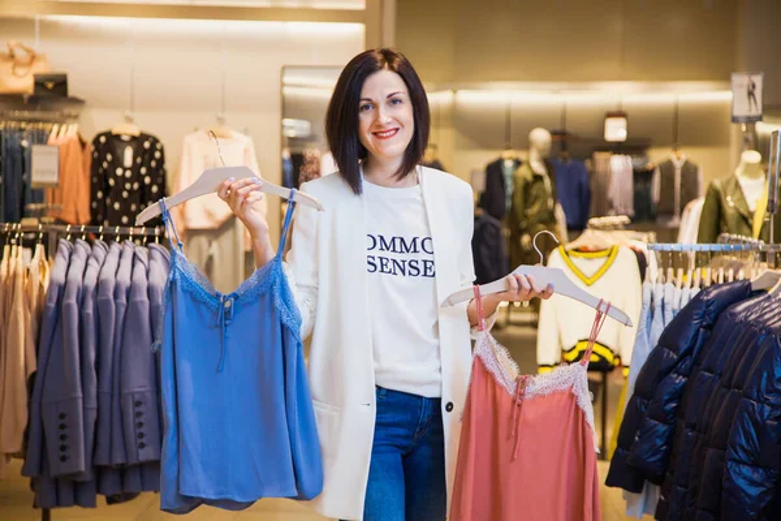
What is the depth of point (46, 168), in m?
3.773
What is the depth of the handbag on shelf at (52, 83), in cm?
591.0
